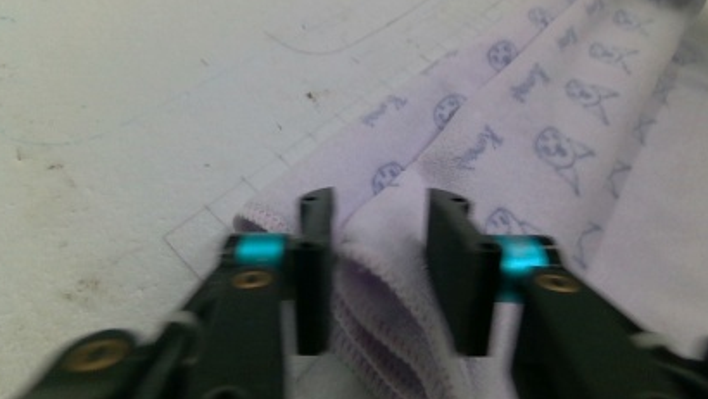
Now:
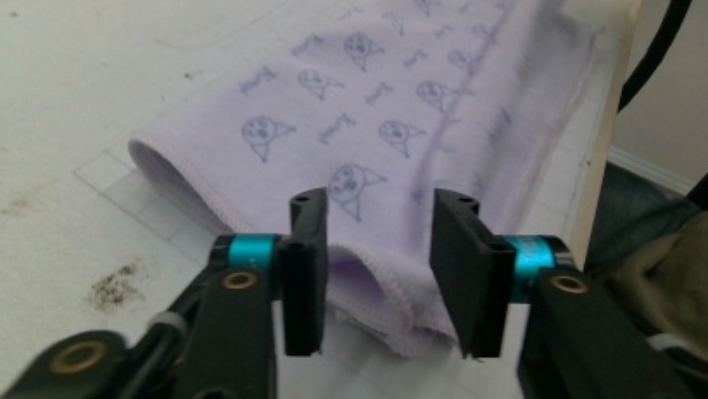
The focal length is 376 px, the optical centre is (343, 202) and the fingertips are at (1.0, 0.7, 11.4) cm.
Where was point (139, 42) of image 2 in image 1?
[246, 34]
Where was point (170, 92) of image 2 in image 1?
[288, 119]
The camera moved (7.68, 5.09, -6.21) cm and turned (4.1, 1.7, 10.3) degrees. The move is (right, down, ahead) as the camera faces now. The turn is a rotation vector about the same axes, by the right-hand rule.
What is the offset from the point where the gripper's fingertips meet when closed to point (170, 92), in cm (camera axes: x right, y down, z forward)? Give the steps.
Same point in image 1: (288, 119)
Lens distortion: small
Corrected for the turn = (288, 119) rotated by (-4.1, -1.7, -10.3) degrees = (266, 158)
Shift in x = 266 - 170 = 96 px
Pixels from centre = 266 - 343 = -77 px
Depth = (focal length · move right - pixels from centre · move ahead) / shift = (376 · 7.68 - (-77) · (-6.21)) / 96 = (2887.68 - 478.17) / 96 = 2409.51 / 96 = 25.1 cm
Right of the camera ≈ -11.7 cm
Down from the camera ≈ -7.4 cm
Offset = (right, down, depth) - fingertips = (-11.7, -7.4, 25.1) - (1.0, 0.7, 11.4) = (-12.7, -8.1, 13.7) cm
Between the fingers? no
